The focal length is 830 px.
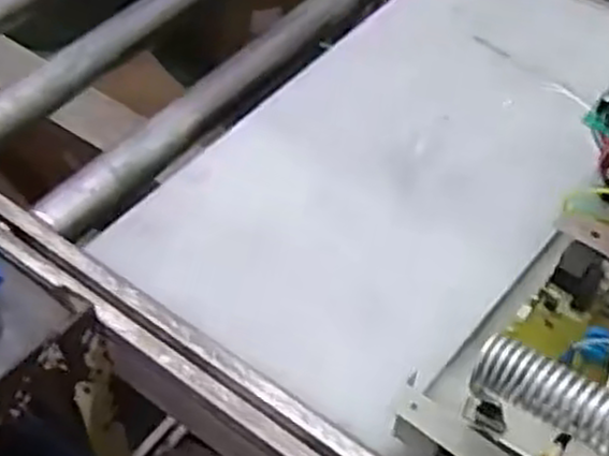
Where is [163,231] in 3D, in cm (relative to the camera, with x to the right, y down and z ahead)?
(-12.0, 0.3, 70.8)

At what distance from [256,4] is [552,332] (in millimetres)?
1165

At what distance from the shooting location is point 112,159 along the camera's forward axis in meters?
0.753

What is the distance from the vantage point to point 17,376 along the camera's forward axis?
59.8 cm

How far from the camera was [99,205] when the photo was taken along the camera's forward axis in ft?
2.479

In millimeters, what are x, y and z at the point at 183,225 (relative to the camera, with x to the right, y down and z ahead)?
(-105, -2, 716)

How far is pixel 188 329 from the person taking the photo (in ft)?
2.071

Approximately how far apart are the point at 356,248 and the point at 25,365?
291 mm

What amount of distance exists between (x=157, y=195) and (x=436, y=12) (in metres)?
0.376

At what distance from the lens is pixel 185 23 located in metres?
1.459

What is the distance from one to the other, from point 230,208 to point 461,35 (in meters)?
0.329

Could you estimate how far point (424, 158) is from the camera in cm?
75.9

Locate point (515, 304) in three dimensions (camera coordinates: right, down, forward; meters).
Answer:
(0.156, 0.056, 0.616)

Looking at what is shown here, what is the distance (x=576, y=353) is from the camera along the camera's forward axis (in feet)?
1.878

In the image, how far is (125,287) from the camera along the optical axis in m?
0.654

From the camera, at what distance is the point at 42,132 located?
1.144m

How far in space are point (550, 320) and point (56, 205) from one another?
42.4 centimetres
